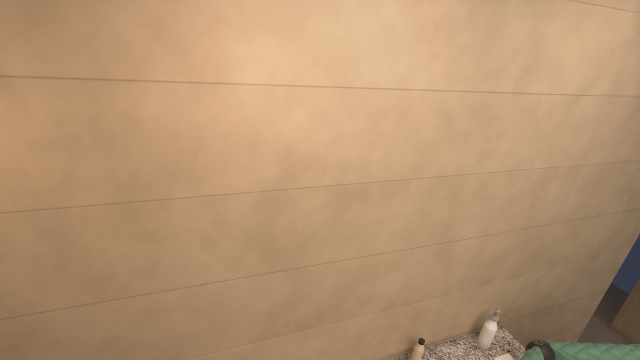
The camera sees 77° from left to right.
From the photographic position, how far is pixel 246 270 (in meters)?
1.235

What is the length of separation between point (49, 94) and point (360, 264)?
3.427 feet

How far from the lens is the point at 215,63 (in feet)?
3.012

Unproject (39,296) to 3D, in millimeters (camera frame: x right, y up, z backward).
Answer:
(-698, -290, -1002)

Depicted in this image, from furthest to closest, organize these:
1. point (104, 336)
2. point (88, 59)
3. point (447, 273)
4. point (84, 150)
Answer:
1. point (447, 273)
2. point (104, 336)
3. point (84, 150)
4. point (88, 59)

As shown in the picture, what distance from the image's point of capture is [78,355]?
112.8 centimetres

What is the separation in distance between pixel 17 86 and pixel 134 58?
0.222 metres

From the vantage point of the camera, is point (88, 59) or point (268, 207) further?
point (268, 207)

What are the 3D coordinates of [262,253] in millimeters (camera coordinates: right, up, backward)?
(-176, -225, -1230)

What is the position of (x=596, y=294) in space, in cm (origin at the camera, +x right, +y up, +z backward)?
(167.5, -69.4, -243.7)

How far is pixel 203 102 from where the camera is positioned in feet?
3.108

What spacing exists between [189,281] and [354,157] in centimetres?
60.4

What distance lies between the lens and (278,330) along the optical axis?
1419mm

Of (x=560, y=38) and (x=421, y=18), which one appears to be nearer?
(x=421, y=18)

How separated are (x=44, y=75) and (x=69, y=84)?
0.144 feet

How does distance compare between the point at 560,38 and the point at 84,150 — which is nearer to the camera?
the point at 84,150

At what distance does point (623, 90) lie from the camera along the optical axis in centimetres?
160.0

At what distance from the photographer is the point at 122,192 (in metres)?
0.967

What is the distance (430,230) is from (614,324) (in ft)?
10.172

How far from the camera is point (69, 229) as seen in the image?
0.956 m

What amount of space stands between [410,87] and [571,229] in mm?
1328

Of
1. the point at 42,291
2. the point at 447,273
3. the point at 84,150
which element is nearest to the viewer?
the point at 84,150

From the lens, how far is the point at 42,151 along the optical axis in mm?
856
